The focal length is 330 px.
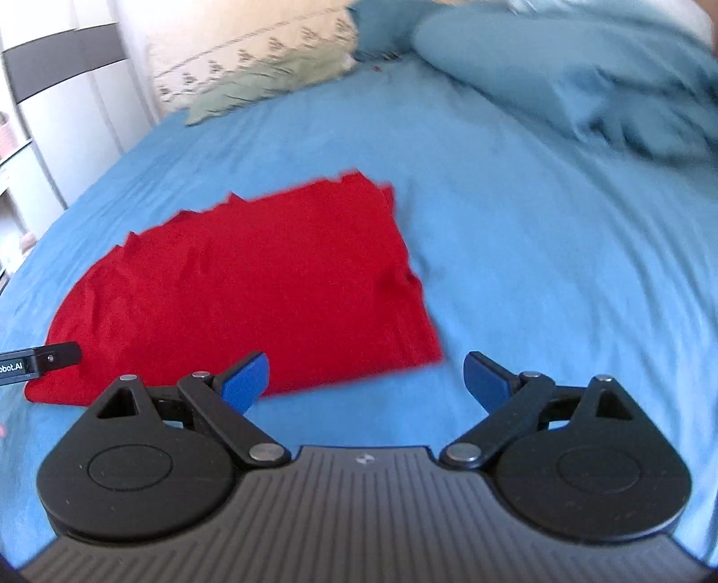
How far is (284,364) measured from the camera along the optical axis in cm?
20.6

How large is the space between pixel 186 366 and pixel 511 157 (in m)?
0.408

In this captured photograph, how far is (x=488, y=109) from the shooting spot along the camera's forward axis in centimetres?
50.1

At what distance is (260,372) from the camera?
11.4 centimetres

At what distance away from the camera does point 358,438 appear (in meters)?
0.168

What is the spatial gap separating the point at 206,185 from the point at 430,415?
0.497 meters

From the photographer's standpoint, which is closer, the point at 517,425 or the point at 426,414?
the point at 517,425

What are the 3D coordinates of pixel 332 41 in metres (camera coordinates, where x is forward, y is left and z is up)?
(1.152, 0.148, 1.059)

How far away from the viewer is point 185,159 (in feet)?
2.187

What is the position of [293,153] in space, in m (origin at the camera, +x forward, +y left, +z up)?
(0.498, 0.118, 0.215)

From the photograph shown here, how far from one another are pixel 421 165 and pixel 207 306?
28.3cm

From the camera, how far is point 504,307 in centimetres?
21.3

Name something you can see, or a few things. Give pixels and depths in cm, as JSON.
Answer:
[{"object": "garment", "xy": [251, 292], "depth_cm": 26.3}]

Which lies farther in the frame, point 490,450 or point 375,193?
point 375,193

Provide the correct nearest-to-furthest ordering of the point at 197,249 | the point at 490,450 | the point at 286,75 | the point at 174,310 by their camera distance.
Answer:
the point at 490,450 → the point at 174,310 → the point at 197,249 → the point at 286,75

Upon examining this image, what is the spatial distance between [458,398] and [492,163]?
297 mm

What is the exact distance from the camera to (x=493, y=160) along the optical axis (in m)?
0.365

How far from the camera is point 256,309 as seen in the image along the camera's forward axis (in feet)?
0.814
